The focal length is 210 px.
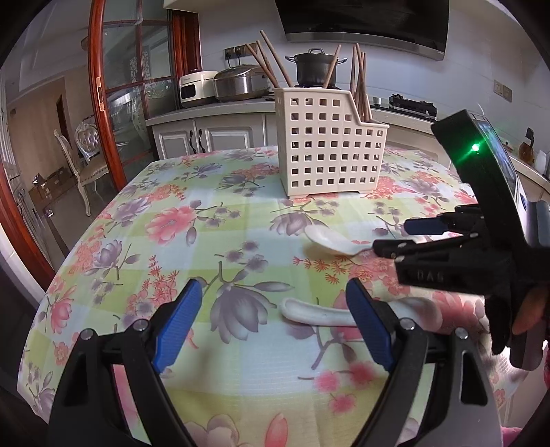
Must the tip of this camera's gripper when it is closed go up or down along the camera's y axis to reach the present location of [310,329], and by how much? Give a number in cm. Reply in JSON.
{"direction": "down", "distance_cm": 4.3}

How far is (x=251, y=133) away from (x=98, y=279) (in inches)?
31.82

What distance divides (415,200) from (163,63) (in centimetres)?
174.6

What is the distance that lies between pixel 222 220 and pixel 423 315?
9.63 inches

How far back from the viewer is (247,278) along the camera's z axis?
189 millimetres

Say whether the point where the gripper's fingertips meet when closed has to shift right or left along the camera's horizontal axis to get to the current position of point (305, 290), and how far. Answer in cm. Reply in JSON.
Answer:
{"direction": "right", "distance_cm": 2.7}

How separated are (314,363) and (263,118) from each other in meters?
0.842

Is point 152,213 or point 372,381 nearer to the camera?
point 372,381

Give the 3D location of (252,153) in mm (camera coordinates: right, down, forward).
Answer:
(-51, -169, 470)

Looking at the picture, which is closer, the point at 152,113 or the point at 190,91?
the point at 190,91

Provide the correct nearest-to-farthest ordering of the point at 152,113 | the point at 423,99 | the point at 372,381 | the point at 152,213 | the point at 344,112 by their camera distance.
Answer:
1. the point at 372,381
2. the point at 344,112
3. the point at 152,213
4. the point at 423,99
5. the point at 152,113

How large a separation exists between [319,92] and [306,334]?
244 millimetres

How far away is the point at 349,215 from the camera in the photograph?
0.846 ft

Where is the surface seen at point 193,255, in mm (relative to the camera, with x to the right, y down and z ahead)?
(-85, 31, 213)

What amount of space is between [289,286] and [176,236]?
0.495 feet

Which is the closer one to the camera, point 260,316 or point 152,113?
point 260,316

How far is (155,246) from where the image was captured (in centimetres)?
22.6

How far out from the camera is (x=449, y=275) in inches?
3.67

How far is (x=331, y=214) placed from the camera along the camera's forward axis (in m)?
0.261

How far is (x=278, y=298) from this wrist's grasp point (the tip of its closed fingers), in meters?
0.047

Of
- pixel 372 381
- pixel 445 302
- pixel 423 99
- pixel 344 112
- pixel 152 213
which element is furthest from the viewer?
pixel 423 99

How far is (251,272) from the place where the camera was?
19.4 centimetres

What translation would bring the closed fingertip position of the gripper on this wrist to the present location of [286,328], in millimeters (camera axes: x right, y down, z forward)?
(10, 43, 17)

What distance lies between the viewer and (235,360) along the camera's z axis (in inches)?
5.02

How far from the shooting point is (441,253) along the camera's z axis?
4.03 inches

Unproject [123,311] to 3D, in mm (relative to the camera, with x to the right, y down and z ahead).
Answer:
(-144, 81, 154)

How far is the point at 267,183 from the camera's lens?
336 mm
